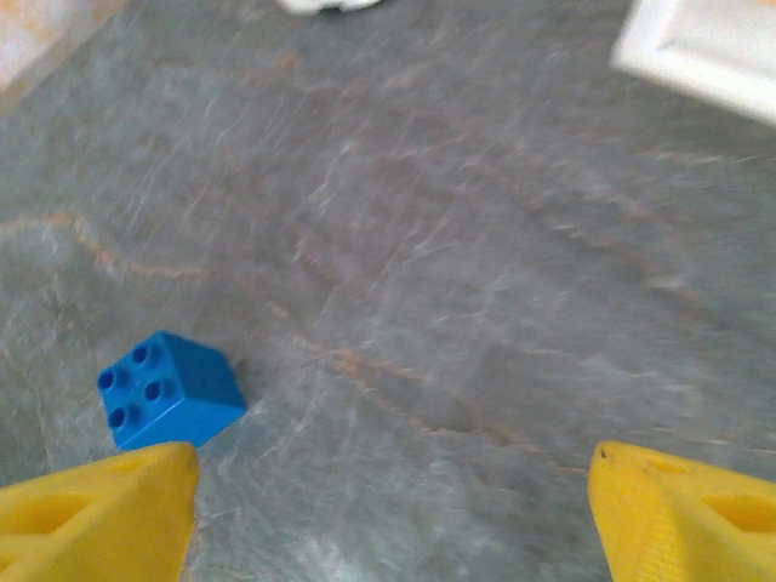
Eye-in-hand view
Along where the gripper points, the separation between its tips and the blue brick near column 170, row 389 is 6.4 cm.
The blue brick near column 170, row 389 lies to the gripper's left.
